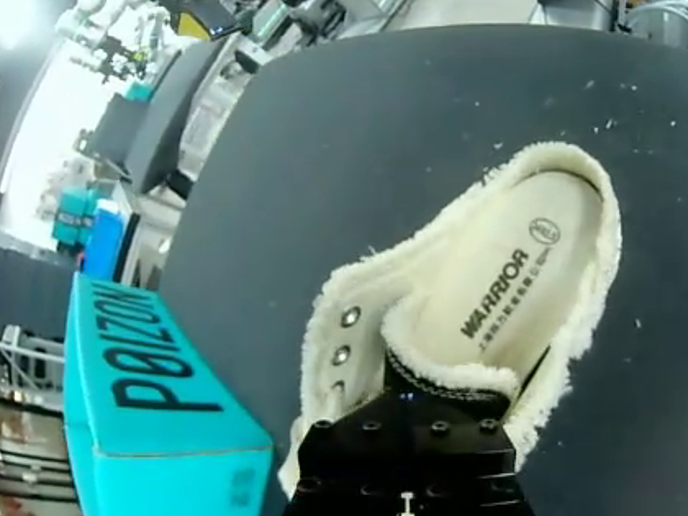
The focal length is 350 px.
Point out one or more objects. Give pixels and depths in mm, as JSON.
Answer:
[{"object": "shoe", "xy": [502, 284], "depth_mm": 131}]

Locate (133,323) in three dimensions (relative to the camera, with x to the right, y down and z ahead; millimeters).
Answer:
(-266, 77, 368)

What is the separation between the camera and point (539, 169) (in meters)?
0.138

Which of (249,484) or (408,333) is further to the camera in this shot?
(249,484)

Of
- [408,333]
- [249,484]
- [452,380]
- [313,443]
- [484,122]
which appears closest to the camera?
[313,443]

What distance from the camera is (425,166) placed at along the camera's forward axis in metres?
0.237

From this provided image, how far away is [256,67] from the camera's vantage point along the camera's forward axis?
1105 millimetres

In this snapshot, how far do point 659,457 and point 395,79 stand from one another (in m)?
0.347

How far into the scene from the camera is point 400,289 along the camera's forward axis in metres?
0.130

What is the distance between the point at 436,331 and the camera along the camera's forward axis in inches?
5.07

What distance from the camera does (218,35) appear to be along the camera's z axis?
148 millimetres

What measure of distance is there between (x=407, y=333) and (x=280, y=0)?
10.805 ft

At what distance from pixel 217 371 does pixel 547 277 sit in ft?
1.101

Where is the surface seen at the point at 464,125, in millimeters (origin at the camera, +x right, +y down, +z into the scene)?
(83, -96, 224)

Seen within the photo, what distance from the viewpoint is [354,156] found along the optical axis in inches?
11.37

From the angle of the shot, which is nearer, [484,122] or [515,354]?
[515,354]

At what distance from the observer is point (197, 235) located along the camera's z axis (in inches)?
18.35

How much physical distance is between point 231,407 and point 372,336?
0.746 feet
